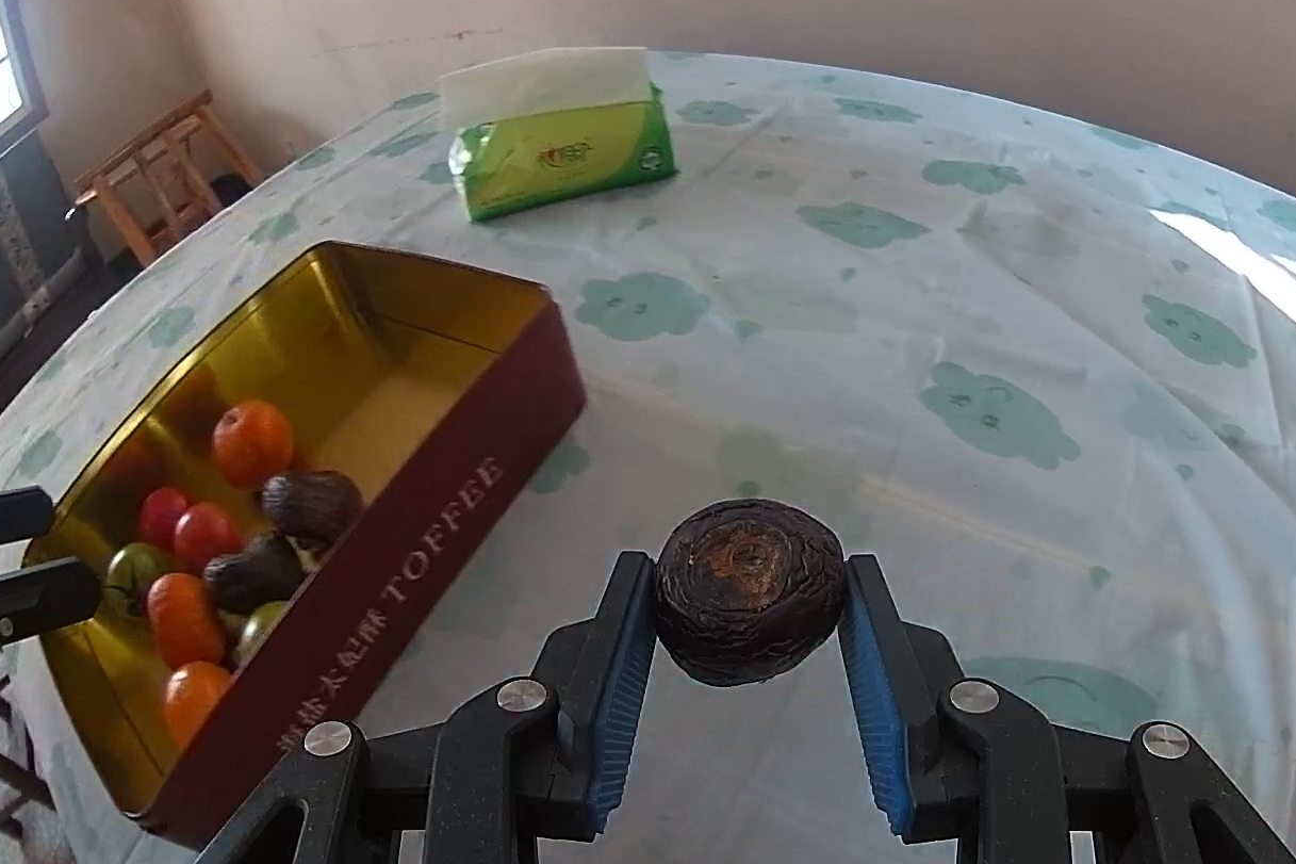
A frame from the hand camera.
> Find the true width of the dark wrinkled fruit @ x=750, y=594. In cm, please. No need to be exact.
It's about 3 cm across.
